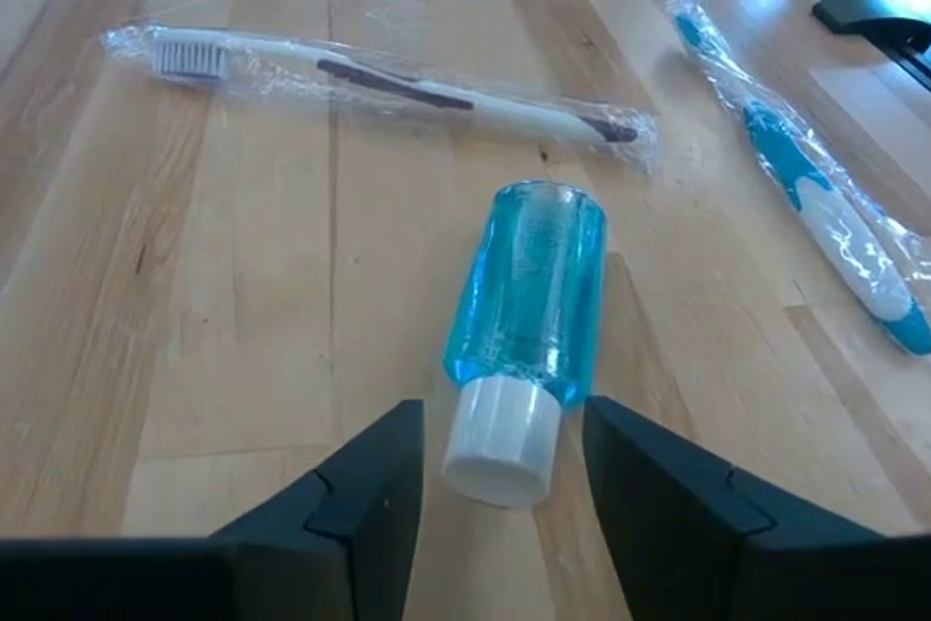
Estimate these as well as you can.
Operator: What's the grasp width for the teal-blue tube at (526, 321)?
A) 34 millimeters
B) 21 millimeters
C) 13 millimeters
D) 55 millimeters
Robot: A) 34 millimeters
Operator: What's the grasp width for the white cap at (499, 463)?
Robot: 21 millimeters
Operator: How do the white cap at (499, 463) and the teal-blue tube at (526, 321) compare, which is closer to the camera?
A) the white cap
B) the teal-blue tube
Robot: A) the white cap
